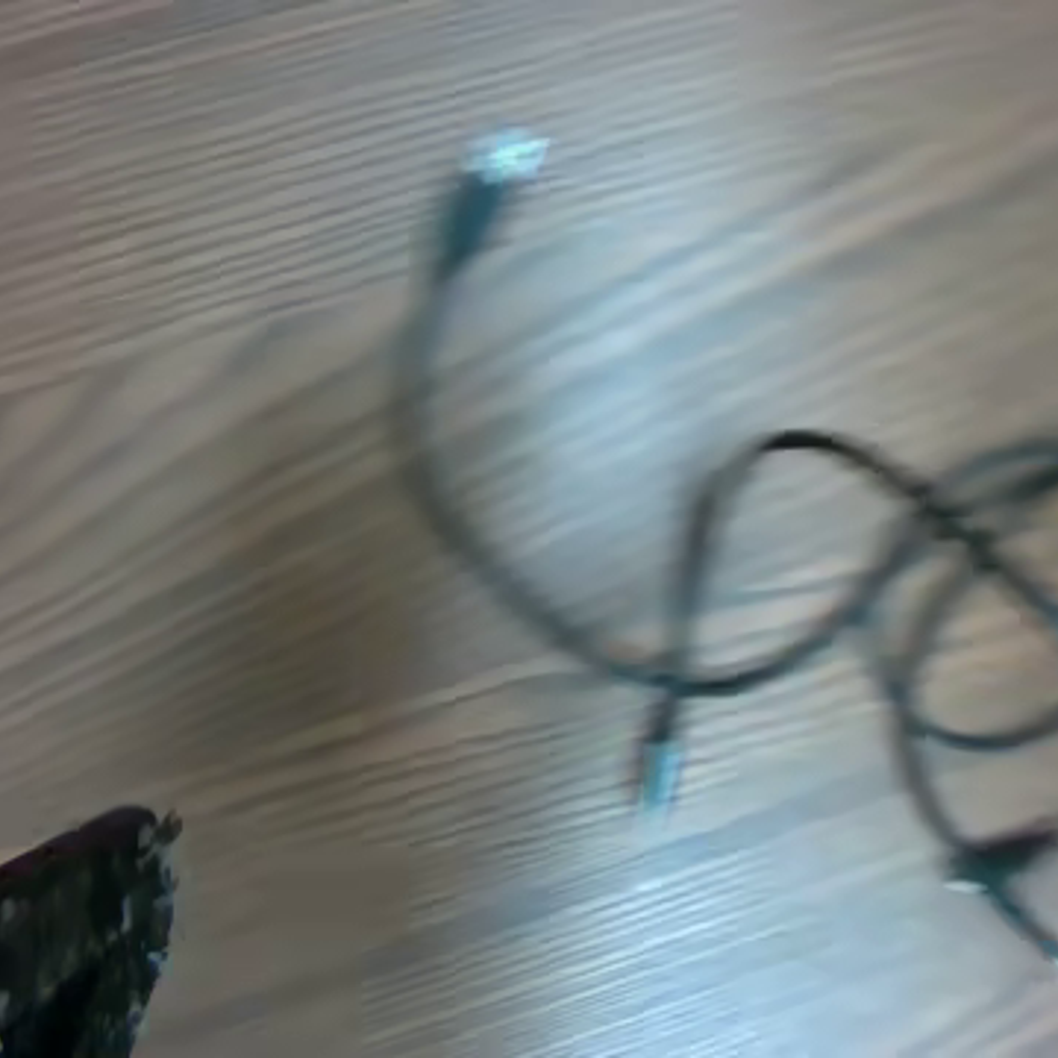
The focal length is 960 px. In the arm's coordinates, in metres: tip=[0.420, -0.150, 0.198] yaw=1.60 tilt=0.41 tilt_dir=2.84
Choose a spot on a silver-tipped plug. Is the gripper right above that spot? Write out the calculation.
Silver-tipped plug: at (498, 163)
Going straight down, the gripper lands at: (551, 593)
Offset right in the image ≈ -0.016 m
Offset up in the image ≈ 0.130 m
Image right, in the arm's axes = (cos(yaw), sin(yaw)) = (cos(1.60), sin(1.60)) = (-0.029, 1.000)
Image up, in the arm's axes = (-sin(yaw), cos(yaw)) = (-1.000, -0.029)
Move = offset right · image right + offset up · image up = -0.016 · (-0.029, 1.000) + 0.130 · (-1.000, -0.029) = (-0.130, -0.020) m
Target = tip + move = (0.420, -0.150) + (-0.130, -0.020) = (0.290, -0.170) m
Distance to move = √((-0.130)² + (-0.020)²) = 0.132 m
Lined up (within 0.02 m)? 0.132 ≥ 0.02, so no
